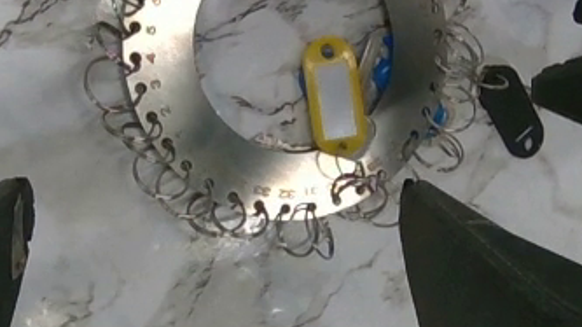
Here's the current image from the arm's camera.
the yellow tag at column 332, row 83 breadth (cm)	2.3
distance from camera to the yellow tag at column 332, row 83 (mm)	277
